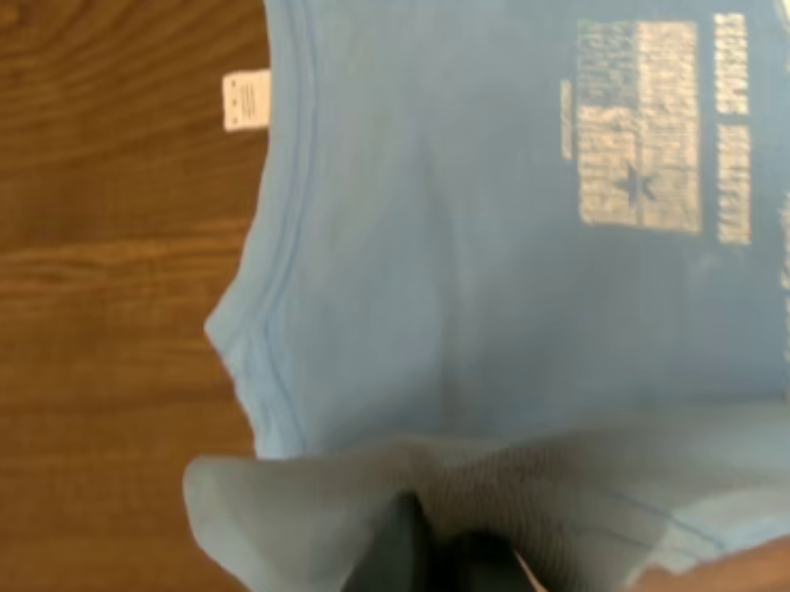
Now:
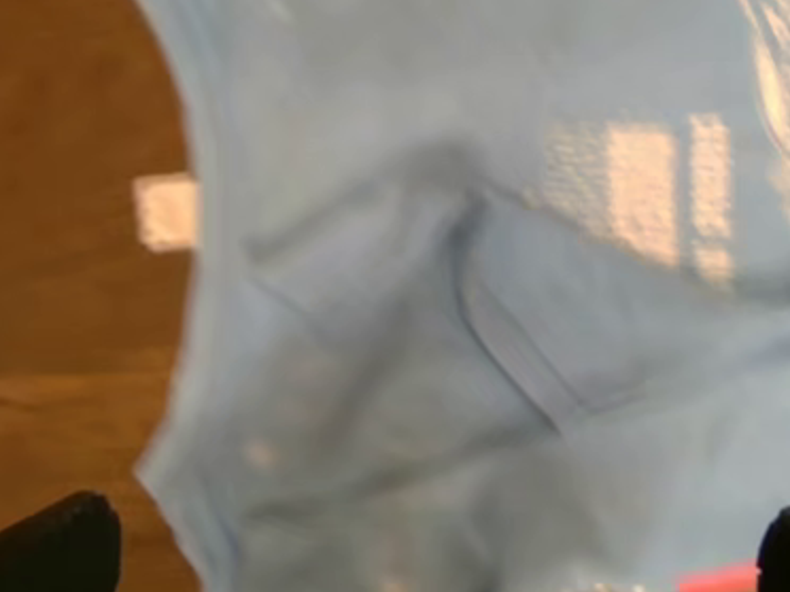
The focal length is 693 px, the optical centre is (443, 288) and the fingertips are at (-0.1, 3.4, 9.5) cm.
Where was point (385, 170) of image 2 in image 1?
[439, 61]
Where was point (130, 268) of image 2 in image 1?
[211, 151]
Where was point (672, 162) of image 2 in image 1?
[693, 49]
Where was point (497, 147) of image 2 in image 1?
[539, 42]
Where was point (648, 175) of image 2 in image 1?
[672, 61]
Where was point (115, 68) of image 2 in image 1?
out of view
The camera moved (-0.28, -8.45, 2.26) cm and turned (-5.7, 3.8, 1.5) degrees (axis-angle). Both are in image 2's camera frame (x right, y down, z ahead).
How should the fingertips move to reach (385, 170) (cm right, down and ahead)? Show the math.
Match in image 1: (439, 61)
Lens distortion: small
Corrected for the turn = (439, 61) rotated by (5.7, -3.8, -1.5) degrees = (385, -18)
Disparity in y = -18 − 170 = -188 px
Pixels from centre = -18 − 288 = -306 px
Depth = (focal length × move down − pixels from centre × move ahead) ÷ disparity = (693 × (-8.45) − (-306) × 2.26) ÷ (-188) = (-5855.85 − (-691.56)) ÷ (-188) = -5164.29 ÷ (-188) = 27.5 cm
Right of the camera = (x − centre x) × depth ÷ focal length = (385 − 443) × 27.5 ÷ 693 = -2.3 cm
Down from the camera = (y − centre y) × depth ÷ focal length = (170 − 288) × 27.5 ÷ 693 = -4.7 cm
Offset = (right, down, depth) − fingertips = (-2.3, -4.7, 27.5) − (-0.1, 3.4, 9.5) = (-2.2, -8.1, 18.0) cm
Between the fingers? no
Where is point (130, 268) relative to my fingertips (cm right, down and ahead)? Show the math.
Match in image 1: (211, 151)
Lens distortion: small
Corrected for the turn = (211, 151) rotated by (5.7, -3.8, -1.5) degrees = (147, 80)
Disparity in y = 80 − 268 = -188 px
Pixels from centre = 80 − 288 = -208 px
Depth = (focal length × move down − pixels from centre × move ahead) ÷ disparity = (693 × (-8.45) − (-208) × 2.26) ÷ (-188) = (-5855.85 − (-470.08)) ÷ (-188) = -5385.77 ÷ (-188) = 28.6 cm
Right of the camera = (x − centre x) × depth ÷ focal length = (130 − 443) × 28.6 ÷ 693 = -12.9 cm
Down from the camera = (y − centre y) × depth ÷ focal length = (268 − 288) × 28.6 ÷ 693 = -0.8 cm
Offset = (right, down, depth) − fingertips = (-12.9, -0.8, 28.6) − (-0.1, 3.4, 9.5) = (-12.8, -4.2, 19.1) cm
Between the fingers? no
